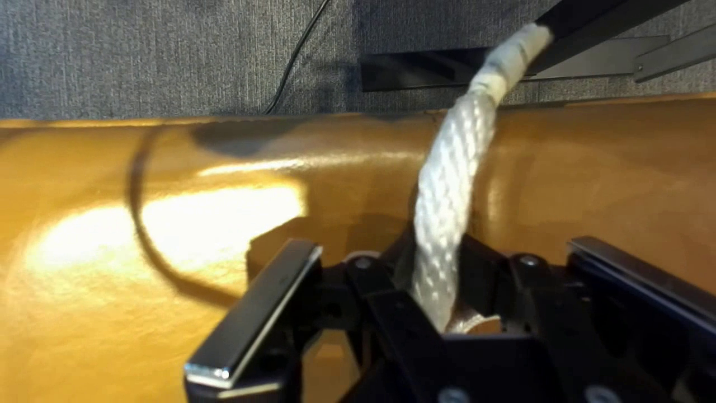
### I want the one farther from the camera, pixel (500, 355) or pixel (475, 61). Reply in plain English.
Pixel (475, 61) lies farther out.

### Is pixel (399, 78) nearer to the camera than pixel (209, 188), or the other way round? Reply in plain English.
Pixel (209, 188).

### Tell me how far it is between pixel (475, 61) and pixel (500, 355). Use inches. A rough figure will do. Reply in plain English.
About 32 inches apart.

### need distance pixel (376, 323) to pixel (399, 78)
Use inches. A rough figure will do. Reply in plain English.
Just about 30 inches.

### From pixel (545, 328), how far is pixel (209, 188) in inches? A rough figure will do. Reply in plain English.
roughly 5 inches

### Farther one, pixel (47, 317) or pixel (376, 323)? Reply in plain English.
Farther: pixel (47, 317)

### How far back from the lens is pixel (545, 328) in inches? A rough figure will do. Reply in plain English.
Somewhere near 3 inches.

